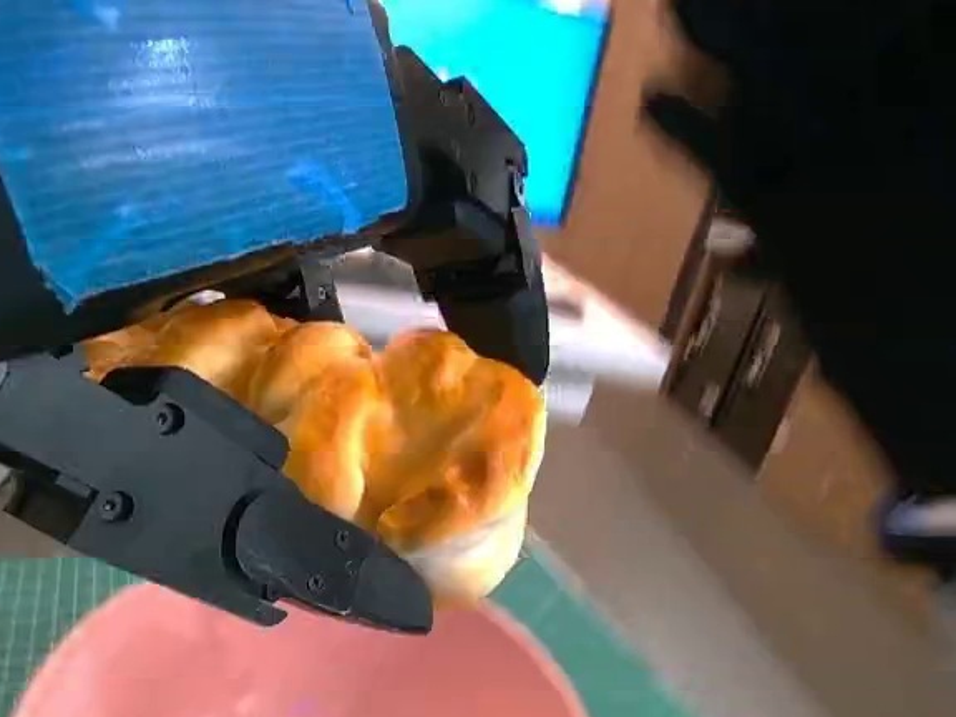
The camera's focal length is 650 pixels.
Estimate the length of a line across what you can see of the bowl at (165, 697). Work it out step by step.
True size ~ 19.4 cm
Edge pixels: (25, 690), (573, 690)
Size in the image = 573 - 25 = 548 px
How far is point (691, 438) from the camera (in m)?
3.01
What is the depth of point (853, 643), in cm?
175.8
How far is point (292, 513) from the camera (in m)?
0.10
